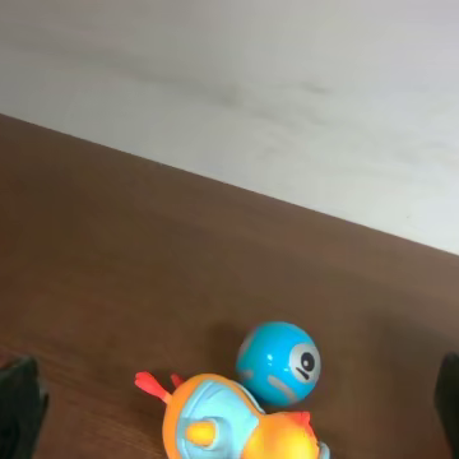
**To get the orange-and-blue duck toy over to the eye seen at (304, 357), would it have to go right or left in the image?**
right

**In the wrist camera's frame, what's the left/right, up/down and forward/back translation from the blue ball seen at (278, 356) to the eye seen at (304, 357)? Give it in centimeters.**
right by 1.7 cm, down by 0.2 cm, forward by 0.2 cm

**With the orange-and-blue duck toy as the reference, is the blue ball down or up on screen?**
up

